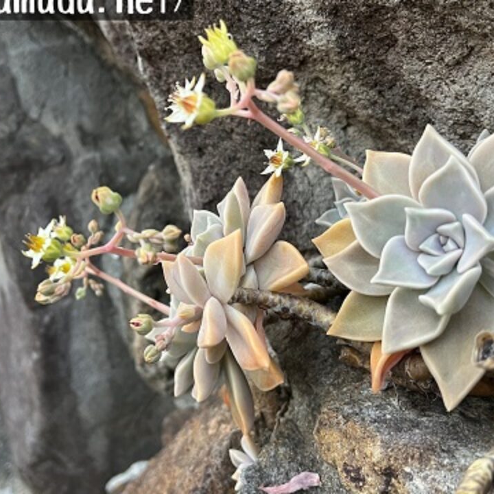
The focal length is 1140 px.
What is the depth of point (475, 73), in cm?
34.8
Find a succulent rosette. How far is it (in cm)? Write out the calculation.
Pixel: (214, 287)
Edges: (205, 398), (242, 180)
Size in pixels = √((242 − 205)² + (398 − 180)²) = 221 px
Real size ≈ 6.6 cm
Distance = focal length × real size ÷ size in pixels = 1140 × 6.6 ÷ 221 = 34.0 cm
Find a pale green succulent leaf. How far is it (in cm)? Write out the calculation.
Pixel: (461, 347)
Edges: (442, 400), (484, 289)
Size in pixels = √((484 − 442)² + (400 − 289)²) = 119 px
Real size ≈ 3.2 cm
Distance = focal length × real size ÷ size in pixels = 1140 × 3.2 ÷ 119 = 30.7 cm
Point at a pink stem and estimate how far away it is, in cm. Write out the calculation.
Pixel: (311, 152)
Edges: (248, 106), (377, 196)
Size in pixels = √((377 − 248)² + (196 − 106)²) = 157 px
Real size ≈ 4.4 cm
Distance = focal length × real size ÷ size in pixels = 1140 × 4.4 ÷ 157 = 31.9 cm
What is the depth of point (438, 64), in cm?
35.2
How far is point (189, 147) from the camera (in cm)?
41.3
